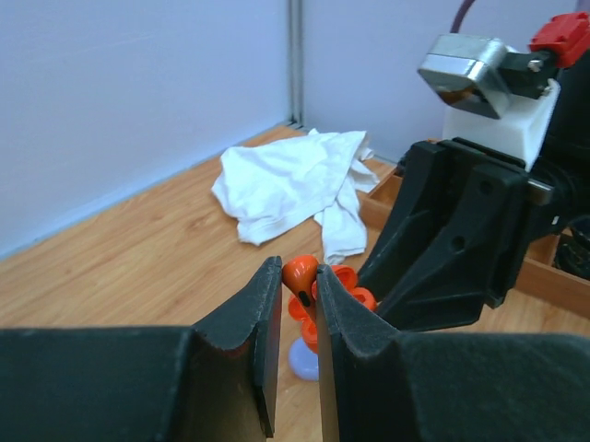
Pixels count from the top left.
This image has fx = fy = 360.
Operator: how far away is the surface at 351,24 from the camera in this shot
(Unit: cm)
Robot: 72.5 cm.
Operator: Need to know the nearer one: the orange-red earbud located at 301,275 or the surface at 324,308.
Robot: The surface at 324,308.
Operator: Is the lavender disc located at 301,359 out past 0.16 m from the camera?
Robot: Yes.
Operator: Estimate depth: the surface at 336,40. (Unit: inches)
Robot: 30.1 in.
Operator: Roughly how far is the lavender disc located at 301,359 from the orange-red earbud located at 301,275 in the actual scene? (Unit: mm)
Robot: 264 mm.
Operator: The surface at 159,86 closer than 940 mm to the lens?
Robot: Yes.
